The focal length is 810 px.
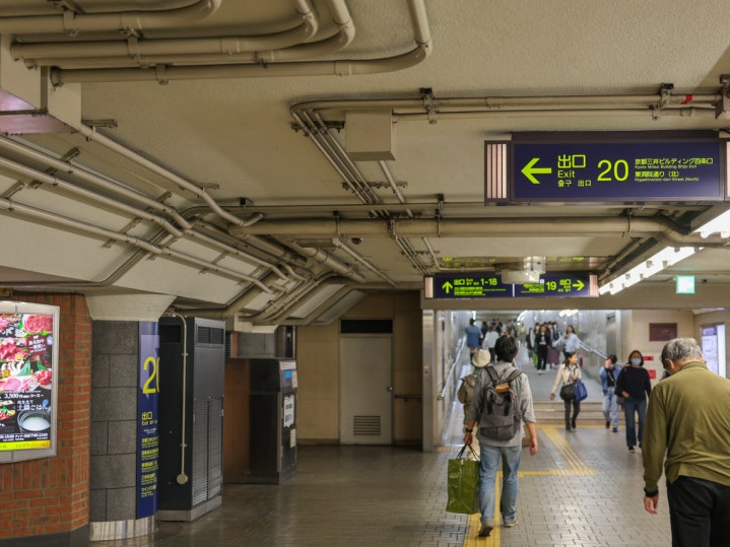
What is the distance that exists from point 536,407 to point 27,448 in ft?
45.2

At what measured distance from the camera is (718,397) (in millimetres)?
4153

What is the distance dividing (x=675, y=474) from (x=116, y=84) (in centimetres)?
346

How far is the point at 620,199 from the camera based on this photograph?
14.7 ft

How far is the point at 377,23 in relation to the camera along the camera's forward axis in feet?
10.9

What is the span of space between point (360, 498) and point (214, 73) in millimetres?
6738

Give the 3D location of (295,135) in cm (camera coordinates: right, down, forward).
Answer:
(-41, -83, 490)

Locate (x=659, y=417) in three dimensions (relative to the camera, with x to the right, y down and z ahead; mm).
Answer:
(1571, 769, 4253)

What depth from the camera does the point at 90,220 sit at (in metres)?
5.79

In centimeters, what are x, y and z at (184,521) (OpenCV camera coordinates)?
(-184, 252, 825)

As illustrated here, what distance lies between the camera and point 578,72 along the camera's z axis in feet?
12.7

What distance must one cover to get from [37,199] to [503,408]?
4047mm

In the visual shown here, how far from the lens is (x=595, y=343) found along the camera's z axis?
1015 inches

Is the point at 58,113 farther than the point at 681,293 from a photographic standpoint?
No

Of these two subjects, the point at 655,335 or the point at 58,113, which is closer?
the point at 58,113

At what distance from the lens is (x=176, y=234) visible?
6.57 m

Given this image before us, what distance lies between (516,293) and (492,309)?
1751 mm

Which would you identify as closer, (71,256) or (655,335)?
(71,256)

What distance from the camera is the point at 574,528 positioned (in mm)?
7455

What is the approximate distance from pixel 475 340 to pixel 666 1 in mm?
20491

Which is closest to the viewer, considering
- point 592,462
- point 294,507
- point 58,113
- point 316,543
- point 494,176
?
point 58,113

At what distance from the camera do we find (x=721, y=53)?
11.8ft

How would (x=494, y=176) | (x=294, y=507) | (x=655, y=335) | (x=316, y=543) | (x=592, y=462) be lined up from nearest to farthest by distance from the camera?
1. (x=494, y=176)
2. (x=316, y=543)
3. (x=294, y=507)
4. (x=592, y=462)
5. (x=655, y=335)
